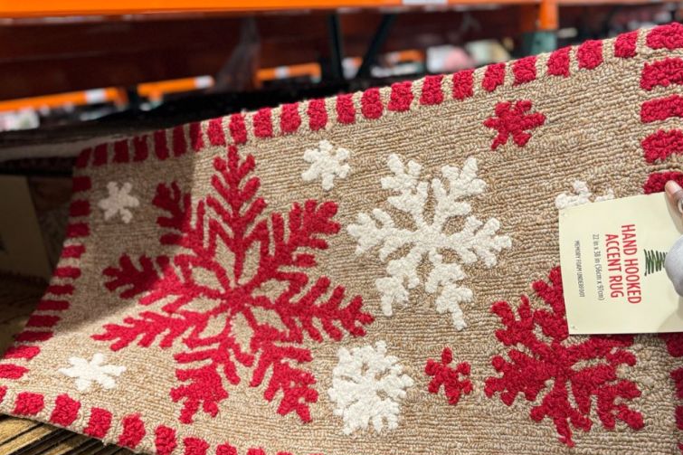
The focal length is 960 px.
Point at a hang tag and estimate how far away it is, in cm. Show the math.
Pixel: (621, 267)
Endpoints: (608, 200), (635, 332)
Size in the image = √((635 − 608)² + (332 − 200)²) = 135 px
Actual size ≈ 17.0 cm
Depth = focal length × actual size ÷ size in the image = 960 × 17.0 ÷ 135 = 120.9 cm
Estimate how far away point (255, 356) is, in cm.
142.9
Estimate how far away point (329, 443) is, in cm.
136.1
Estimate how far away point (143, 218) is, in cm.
154.2
